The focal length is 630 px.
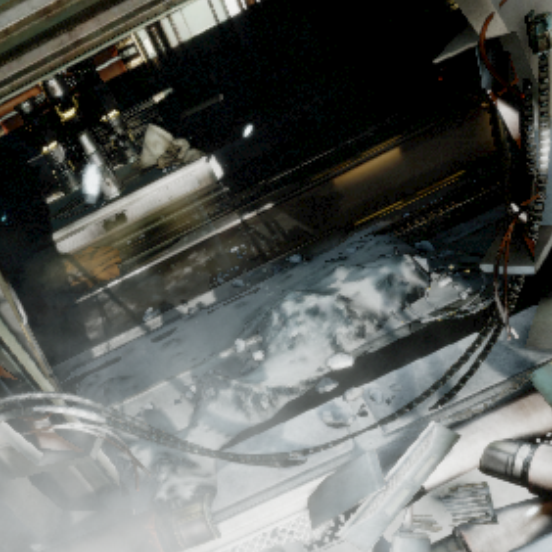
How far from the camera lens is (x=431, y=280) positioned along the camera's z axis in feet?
17.3

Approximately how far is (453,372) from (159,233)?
20.8 feet

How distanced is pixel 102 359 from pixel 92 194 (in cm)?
465

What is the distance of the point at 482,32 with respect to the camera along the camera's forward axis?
2910 mm

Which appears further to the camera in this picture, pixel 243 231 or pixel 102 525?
pixel 243 231

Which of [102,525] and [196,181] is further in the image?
[196,181]

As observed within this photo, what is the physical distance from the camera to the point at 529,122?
344cm

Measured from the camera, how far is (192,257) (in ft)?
27.7

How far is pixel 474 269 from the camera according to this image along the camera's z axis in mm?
5122

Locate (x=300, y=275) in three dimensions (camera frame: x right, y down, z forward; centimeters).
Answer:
(23, 2, 682)

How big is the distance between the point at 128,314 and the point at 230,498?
13.6ft

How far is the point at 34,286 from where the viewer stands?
9.79 meters

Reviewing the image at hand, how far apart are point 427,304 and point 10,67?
11.1ft

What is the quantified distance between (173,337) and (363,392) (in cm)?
294

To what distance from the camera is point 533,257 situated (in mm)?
3503

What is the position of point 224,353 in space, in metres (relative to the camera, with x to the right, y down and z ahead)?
(-0.48, 0.71, 5.50)

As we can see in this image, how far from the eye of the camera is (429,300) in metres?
5.07

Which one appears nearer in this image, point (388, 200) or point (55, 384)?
point (55, 384)

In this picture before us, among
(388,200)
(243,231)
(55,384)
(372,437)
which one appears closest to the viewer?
(372,437)

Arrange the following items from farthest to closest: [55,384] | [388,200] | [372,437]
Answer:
[388,200] → [55,384] → [372,437]

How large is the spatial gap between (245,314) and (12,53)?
3.73m

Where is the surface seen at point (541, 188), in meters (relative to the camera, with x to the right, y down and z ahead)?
(1.37, -0.43, 3.49)

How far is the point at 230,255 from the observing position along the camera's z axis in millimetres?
8058
